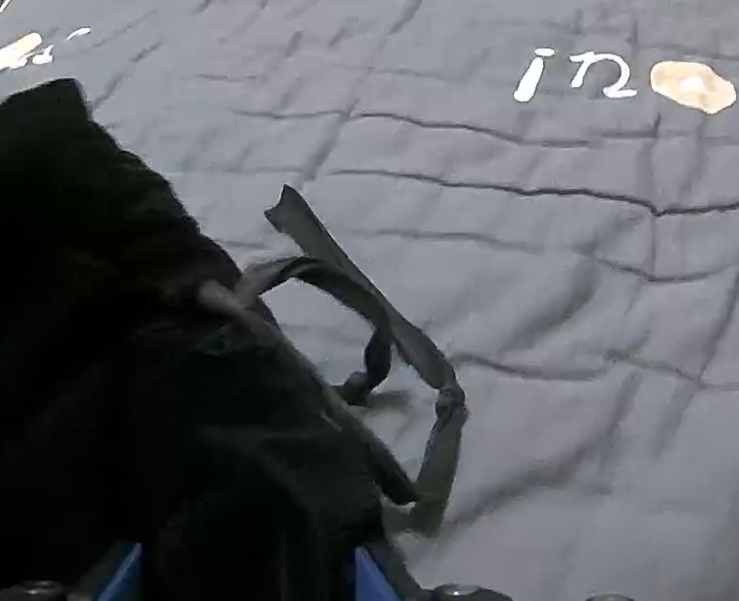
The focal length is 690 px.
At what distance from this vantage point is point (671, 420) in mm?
230

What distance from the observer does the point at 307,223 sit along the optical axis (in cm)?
31.6

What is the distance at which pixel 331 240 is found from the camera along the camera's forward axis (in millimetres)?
307

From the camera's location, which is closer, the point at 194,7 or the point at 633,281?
the point at 633,281

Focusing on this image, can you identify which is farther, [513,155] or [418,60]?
[418,60]

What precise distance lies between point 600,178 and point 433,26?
199 mm

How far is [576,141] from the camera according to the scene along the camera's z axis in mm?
354

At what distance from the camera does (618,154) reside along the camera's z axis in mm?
344

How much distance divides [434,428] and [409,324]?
1.82 inches

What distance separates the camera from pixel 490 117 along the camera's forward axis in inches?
14.79

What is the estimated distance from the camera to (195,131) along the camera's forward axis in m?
0.39

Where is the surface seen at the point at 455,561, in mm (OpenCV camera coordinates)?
(28, 79, 202)

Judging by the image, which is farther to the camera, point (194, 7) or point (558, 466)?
point (194, 7)

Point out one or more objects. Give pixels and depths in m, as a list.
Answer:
- black drawstring (398, 346): 0.256 m
- blue-grey quilted bedspread (632, 327): 0.262 m

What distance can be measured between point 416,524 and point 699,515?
0.312 feet

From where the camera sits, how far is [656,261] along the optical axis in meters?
0.29

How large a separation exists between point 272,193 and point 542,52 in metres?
0.21

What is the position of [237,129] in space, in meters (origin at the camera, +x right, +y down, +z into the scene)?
(-0.073, -0.100, 0.390)
